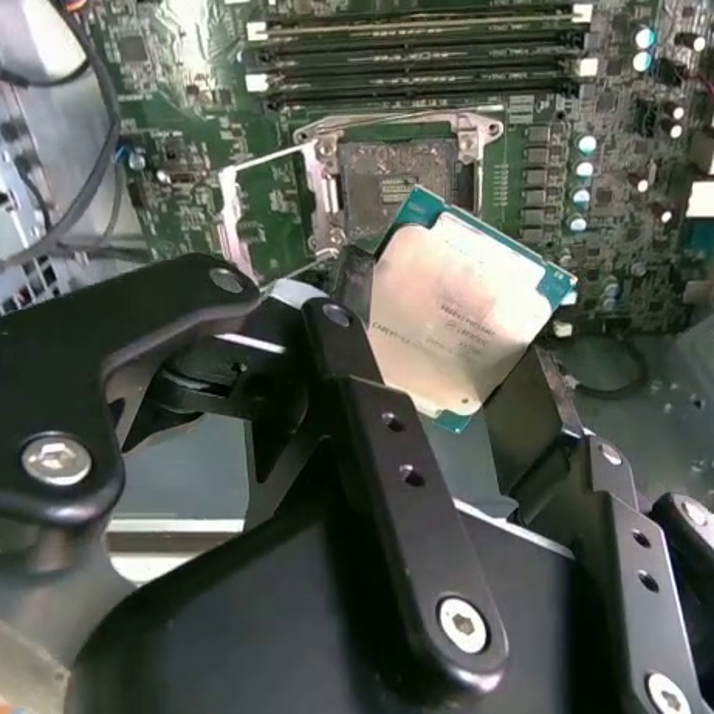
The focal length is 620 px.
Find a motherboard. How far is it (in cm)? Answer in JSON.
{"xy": [538, 115], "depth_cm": 29.4}
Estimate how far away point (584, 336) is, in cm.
36.0
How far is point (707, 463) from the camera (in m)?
0.259
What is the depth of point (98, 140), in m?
0.323
